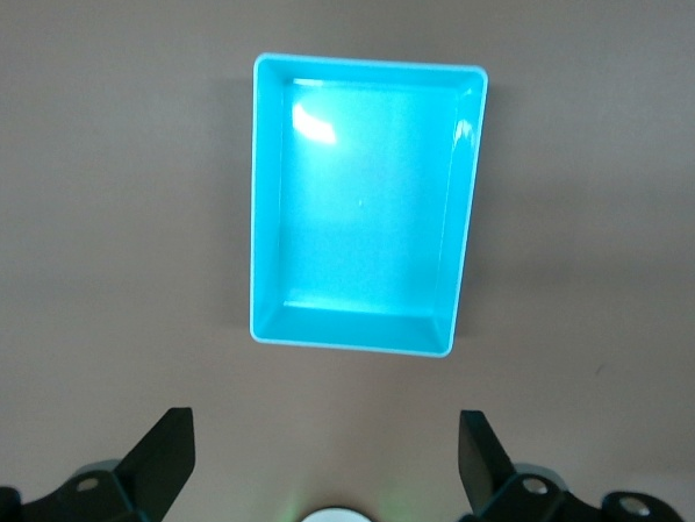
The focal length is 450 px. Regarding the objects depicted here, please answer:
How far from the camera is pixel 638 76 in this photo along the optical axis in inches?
21.29

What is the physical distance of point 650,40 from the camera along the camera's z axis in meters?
0.53

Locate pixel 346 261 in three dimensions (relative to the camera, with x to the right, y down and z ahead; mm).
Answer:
(0, 0, 618)

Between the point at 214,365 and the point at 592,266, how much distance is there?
1.811 ft

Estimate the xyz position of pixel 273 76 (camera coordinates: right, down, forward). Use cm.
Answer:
(-8.5, -21.3, 52.0)

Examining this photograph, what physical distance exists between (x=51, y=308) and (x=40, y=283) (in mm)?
40

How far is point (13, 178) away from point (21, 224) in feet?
0.21

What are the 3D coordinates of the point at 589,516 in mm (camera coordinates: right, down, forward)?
(56, 59, 101)

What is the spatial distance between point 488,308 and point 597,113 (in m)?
0.28

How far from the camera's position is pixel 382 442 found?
684 mm

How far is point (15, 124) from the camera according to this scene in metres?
0.60

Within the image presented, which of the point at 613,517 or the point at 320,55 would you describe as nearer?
the point at 613,517

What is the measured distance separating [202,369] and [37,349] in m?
0.25

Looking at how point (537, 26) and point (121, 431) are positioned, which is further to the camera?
point (121, 431)

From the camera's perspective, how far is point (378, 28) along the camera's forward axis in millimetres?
544

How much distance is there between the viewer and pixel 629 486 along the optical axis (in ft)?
2.24

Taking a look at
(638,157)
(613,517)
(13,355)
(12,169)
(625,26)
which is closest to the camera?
(613,517)

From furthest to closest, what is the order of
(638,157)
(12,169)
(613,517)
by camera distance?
(12,169)
(638,157)
(613,517)

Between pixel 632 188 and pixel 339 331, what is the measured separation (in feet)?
1.38

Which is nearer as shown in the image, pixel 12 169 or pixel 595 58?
pixel 595 58

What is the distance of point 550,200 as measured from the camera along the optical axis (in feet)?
1.91

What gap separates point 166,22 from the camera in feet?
1.82

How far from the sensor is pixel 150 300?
647 mm
